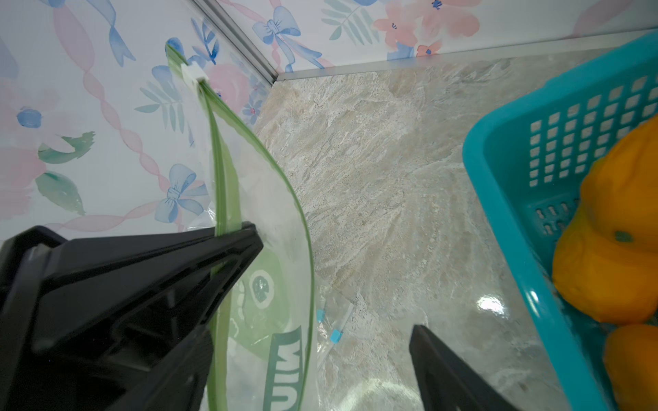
- Current distance from fingertips to the teal basket near column 533, row 146?
- 22.1 cm
